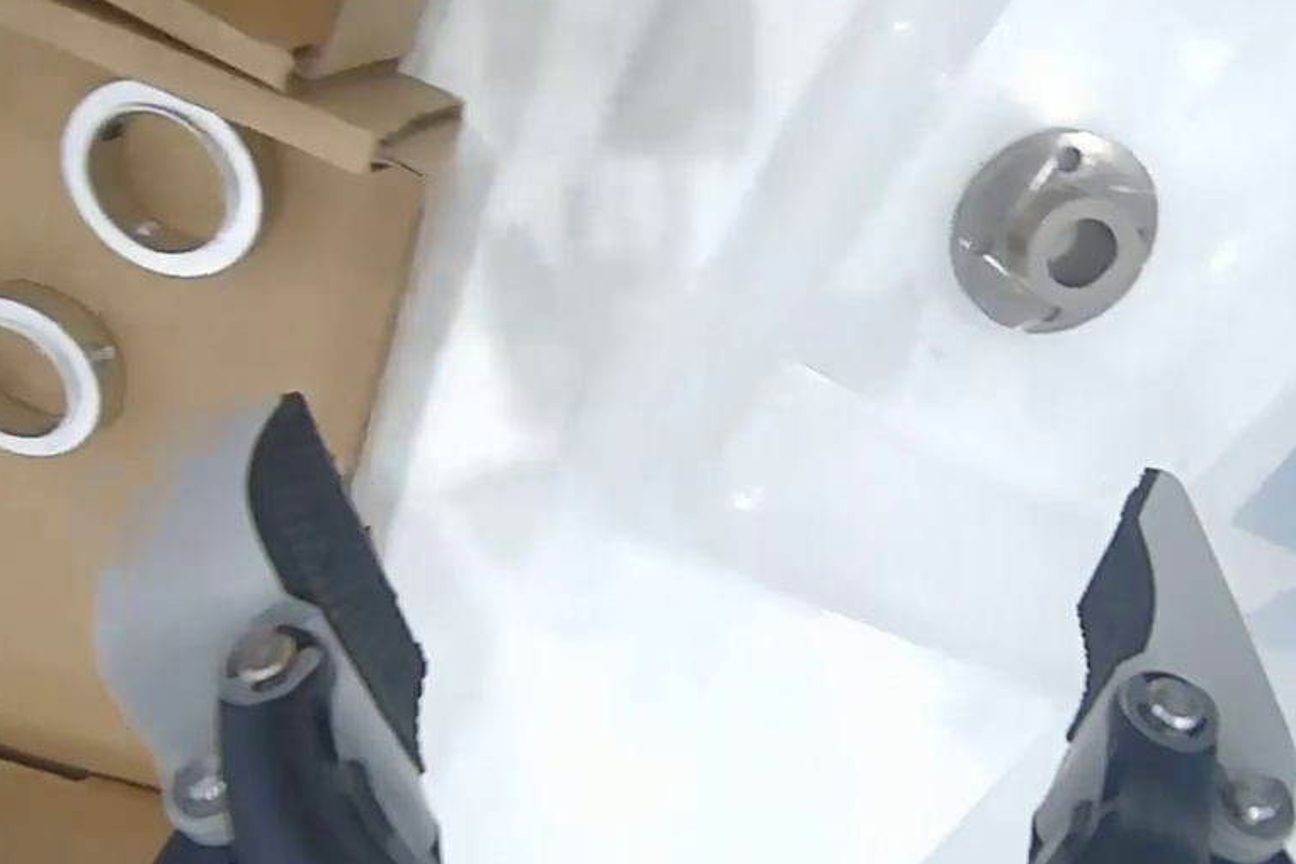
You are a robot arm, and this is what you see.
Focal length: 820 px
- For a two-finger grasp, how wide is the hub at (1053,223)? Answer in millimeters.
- 58 mm
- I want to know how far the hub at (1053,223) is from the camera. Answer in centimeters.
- 20.6 cm
